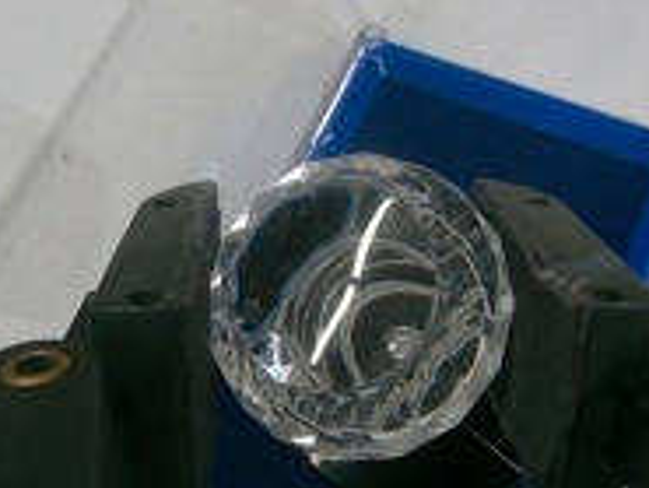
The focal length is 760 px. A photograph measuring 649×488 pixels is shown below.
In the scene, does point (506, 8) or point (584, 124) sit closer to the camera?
point (584, 124)

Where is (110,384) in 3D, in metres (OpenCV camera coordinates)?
(-0.023, 0.015, 0.079)

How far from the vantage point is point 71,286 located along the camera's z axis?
19.4 centimetres

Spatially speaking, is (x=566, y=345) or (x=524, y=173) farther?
(x=524, y=173)

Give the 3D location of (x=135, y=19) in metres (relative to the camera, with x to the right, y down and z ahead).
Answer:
(-0.055, -0.064, 0.222)

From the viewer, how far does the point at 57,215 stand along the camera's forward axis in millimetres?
203

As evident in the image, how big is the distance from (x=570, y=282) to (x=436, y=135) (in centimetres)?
10.2

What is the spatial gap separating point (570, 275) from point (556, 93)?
12.4cm

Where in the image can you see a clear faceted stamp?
[359,310]

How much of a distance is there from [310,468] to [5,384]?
0.095 metres

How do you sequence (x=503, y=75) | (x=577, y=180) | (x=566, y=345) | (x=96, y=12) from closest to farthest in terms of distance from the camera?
(x=566, y=345) → (x=577, y=180) → (x=503, y=75) → (x=96, y=12)

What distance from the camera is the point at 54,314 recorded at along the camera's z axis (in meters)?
0.192

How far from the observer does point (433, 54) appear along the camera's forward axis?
0.205 m

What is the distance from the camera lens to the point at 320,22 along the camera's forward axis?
8.41 inches

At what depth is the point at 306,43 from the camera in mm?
212

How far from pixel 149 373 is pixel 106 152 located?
14.0 centimetres

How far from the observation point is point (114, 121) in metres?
0.211

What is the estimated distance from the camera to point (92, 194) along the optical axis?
204 mm
